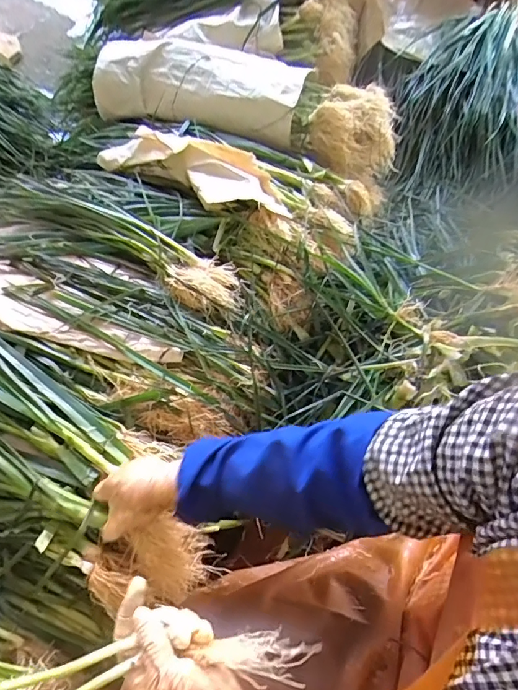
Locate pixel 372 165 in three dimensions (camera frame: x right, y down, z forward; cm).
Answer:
(28.5, -45.4, 111.0)

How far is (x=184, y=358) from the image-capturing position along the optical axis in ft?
2.34

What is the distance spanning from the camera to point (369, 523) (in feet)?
1.40

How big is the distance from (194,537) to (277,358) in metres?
0.34

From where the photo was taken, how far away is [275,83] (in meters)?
1.01

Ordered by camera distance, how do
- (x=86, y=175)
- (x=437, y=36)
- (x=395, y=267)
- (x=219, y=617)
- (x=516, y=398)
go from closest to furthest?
(x=516, y=398)
(x=219, y=617)
(x=395, y=267)
(x=86, y=175)
(x=437, y=36)

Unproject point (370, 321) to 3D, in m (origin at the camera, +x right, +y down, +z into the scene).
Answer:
(0.209, -0.044, 0.826)

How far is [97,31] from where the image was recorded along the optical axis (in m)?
1.48

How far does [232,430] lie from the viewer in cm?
69.1

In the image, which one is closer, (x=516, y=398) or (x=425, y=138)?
(x=516, y=398)

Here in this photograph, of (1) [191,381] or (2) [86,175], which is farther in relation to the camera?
(2) [86,175]

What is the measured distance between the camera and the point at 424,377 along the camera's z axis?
725 mm

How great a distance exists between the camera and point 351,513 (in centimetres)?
43.3

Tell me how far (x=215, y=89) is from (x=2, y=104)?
677 millimetres

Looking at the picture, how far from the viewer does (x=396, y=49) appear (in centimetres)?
130.9

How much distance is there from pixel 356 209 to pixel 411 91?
1.770ft

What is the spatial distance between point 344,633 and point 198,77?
1.15 meters

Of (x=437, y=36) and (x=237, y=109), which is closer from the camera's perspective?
(x=237, y=109)

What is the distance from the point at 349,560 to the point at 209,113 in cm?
107.0

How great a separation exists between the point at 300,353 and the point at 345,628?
0.44 meters

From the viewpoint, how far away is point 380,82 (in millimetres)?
1227

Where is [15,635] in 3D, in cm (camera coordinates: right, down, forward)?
(-30.9, 36.9, 55.8)

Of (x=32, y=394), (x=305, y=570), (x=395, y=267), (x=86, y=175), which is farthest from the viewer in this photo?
(x=86, y=175)
